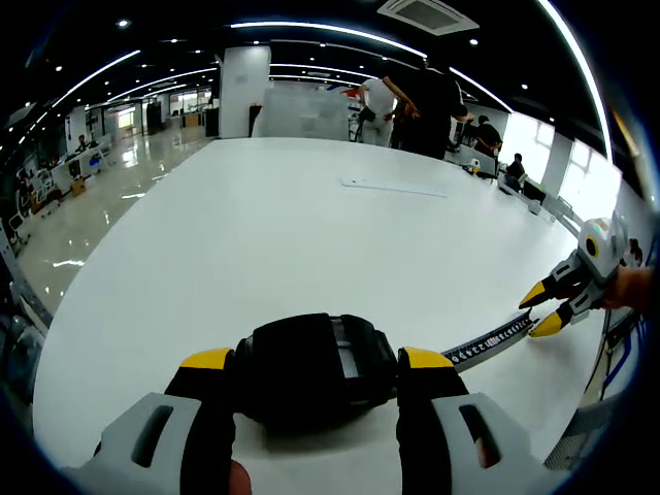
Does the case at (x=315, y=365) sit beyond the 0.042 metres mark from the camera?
Yes

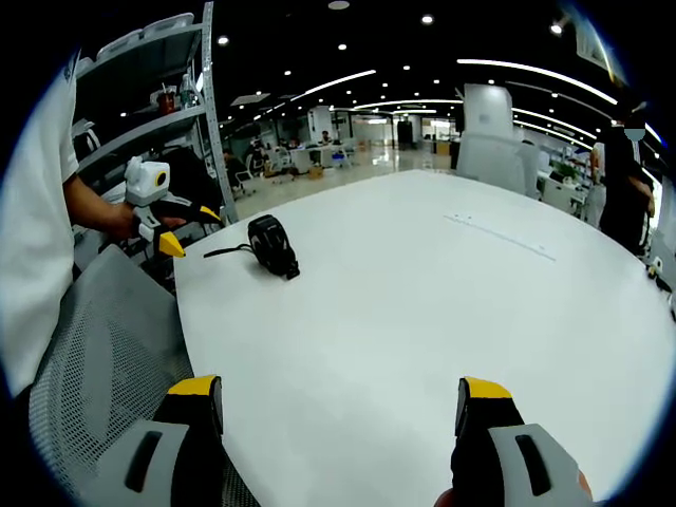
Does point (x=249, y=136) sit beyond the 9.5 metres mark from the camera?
No

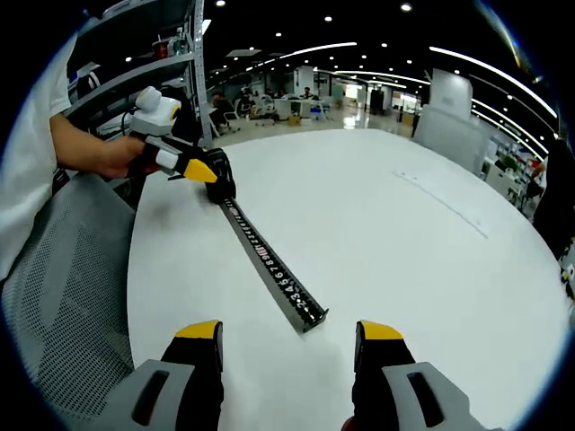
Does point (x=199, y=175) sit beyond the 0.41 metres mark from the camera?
No

